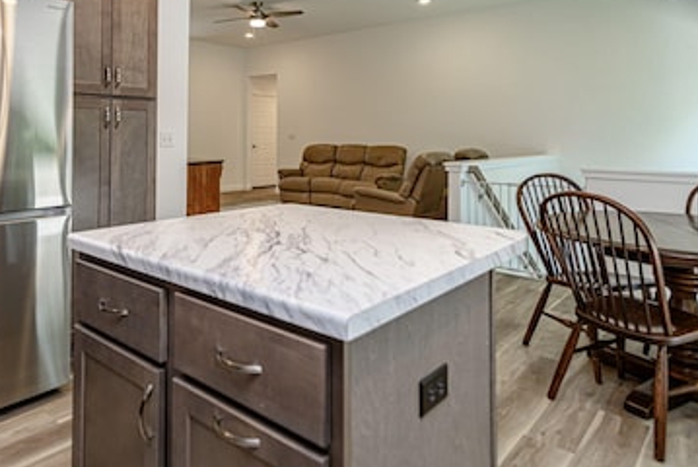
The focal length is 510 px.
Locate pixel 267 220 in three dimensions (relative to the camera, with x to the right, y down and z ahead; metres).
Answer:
(-0.28, -0.05, 1.67)

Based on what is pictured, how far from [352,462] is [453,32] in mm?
7563

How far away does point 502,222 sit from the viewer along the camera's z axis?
5.12m

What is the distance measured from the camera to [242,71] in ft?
31.0

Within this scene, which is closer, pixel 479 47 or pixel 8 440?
pixel 8 440

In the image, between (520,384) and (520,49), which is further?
(520,49)

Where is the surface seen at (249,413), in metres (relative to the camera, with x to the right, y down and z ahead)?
(-0.20, 0.34, 1.00)

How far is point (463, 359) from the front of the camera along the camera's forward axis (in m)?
1.26

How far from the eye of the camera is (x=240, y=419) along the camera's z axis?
999 millimetres

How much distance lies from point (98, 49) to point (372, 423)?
8.19 ft

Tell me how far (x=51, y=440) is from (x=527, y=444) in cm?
190

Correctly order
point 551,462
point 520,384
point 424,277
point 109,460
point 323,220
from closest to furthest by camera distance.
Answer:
point 424,277 → point 109,460 → point 323,220 → point 551,462 → point 520,384

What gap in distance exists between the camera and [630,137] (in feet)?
21.5

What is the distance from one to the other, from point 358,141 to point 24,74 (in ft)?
22.7

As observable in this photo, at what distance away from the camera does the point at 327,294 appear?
2.97 ft

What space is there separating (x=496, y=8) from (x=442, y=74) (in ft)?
3.76

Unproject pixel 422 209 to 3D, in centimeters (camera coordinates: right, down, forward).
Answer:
(82, -33, 630)

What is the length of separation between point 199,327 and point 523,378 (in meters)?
2.18

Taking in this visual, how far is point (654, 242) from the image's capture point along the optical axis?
228 centimetres

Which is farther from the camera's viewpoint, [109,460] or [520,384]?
[520,384]

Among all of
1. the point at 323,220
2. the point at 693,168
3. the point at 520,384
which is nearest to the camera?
the point at 323,220

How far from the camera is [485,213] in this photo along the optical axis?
494 cm

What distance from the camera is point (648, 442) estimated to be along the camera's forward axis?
234cm
